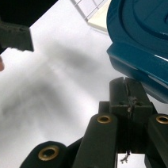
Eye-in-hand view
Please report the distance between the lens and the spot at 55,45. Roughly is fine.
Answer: ~13 inches
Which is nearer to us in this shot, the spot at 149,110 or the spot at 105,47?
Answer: the spot at 149,110
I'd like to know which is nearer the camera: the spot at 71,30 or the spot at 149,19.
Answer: the spot at 149,19
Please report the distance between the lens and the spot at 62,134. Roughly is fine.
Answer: ~8 inches
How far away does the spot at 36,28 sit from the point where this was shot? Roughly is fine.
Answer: ~17 inches
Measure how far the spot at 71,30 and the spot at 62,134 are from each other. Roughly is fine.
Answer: ~8 inches
